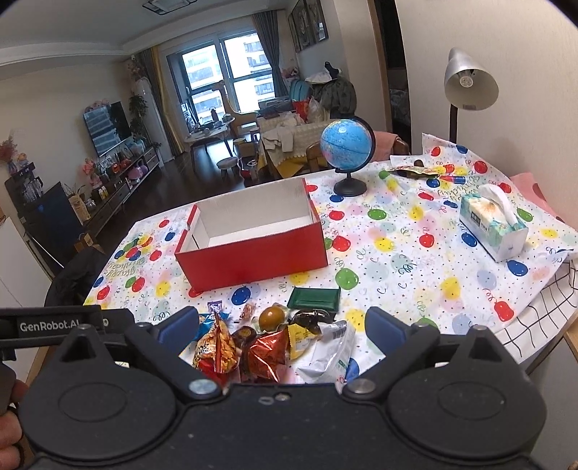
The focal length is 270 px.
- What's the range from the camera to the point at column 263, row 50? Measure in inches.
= 155.0
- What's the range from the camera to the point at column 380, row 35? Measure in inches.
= 66.1
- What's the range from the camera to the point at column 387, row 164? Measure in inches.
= 32.8
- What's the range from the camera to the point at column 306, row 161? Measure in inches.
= 90.2
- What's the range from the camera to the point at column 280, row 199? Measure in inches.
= 26.1
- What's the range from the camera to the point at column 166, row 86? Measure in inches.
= 160.0
